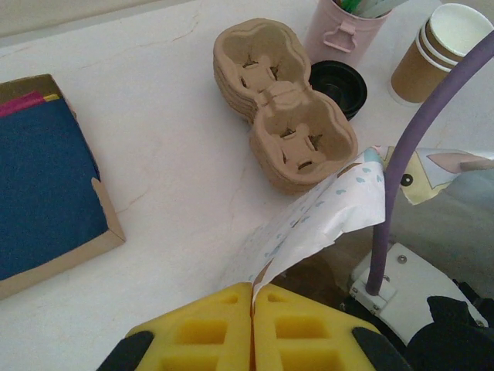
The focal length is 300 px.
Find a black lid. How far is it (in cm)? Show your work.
Pixel: (335, 79)
Edge pixels: (316, 63), (363, 104)
Size in the image = sqrt((363 - 316)^2 + (104 - 63)^2) = 62 px
Physical size ≈ 8.7 cm
Distance = focal length * physical size / size in the image = 300 * 8.7 / 62 = 42.1 cm
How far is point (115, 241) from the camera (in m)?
0.320
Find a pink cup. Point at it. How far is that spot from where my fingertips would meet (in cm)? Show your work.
Where the fingertips would meet: pixel (252, 298), depth ≈ 9.4 cm
Pink cup: pixel (340, 36), depth ≈ 38.8 cm
Forward = object depth - fingertip depth = 38.8 - 9.4 = 29.4 cm
Right of the fingertips ≈ 11.8 cm
Down from the fingertips ≈ -22.6 cm
Straight-line distance = sqrt(forward^2 + right^2 + down^2) = sqrt(29.4^2 + 11.8^2 + (-22.6)^2) = 38.9 cm
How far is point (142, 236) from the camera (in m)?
0.347
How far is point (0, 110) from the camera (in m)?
0.354
